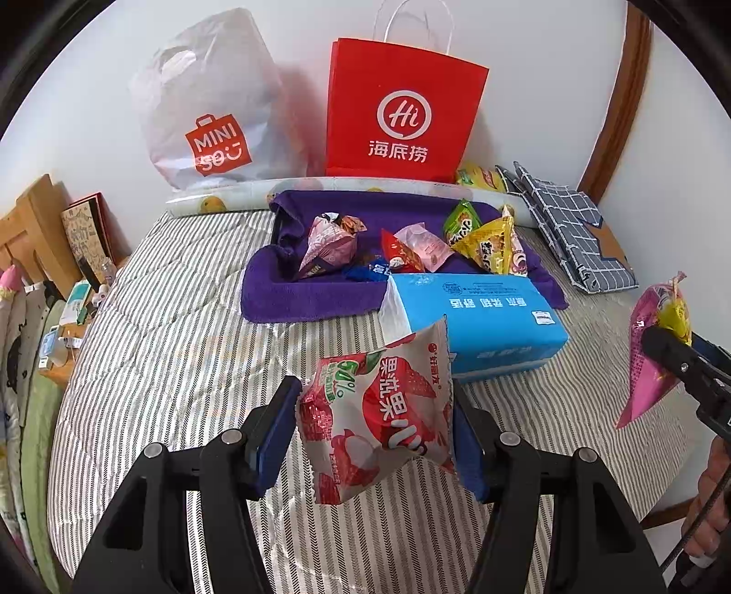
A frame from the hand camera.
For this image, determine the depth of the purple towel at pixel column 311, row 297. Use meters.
Roughly 0.242 m

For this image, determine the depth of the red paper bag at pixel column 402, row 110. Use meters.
Roughly 0.350 m

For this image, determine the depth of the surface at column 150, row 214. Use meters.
Roughly 0.493 m

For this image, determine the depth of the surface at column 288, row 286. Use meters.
Roughly 0.236 m

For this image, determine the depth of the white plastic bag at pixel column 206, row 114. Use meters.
Roughly 0.270 m

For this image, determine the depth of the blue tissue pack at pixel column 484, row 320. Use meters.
Roughly 0.206 m

